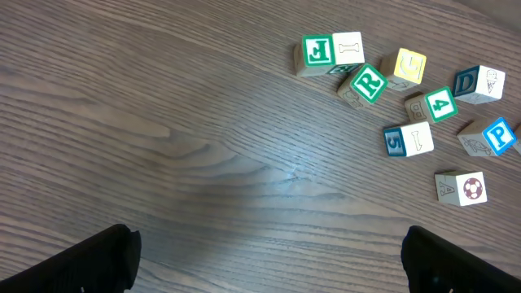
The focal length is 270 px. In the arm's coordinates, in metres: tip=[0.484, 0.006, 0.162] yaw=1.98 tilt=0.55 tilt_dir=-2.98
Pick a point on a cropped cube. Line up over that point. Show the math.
Cropped cube: at (480, 80)
Spot straight below the gripper: (234, 194)
Gap right in the picture ≈ 0.246 m
Gap up in the picture ≈ 0.118 m
Picture right, in the arm's axes = (cos(yaw), sin(yaw)) = (cos(1.98), sin(1.98)) = (-0.398, 0.917)
Picture up, in the arm's axes = (-sin(yaw), cos(yaw)) = (-0.917, -0.398)
Move = gap right × picture right + gap up × picture up = 0.246 × (-0.398, 0.917) + 0.118 × (-0.917, -0.398) = (-0.206, 0.179) m
New position = tip + move = (0.484, 0.006) + (-0.206, 0.179) = (0.278, 0.185) m
Length of the move = √((-0.206)² + 0.179²) = 0.273 m
Lined up to begin with (within 0.02 m)? 0.273 ≥ 0.02, so no
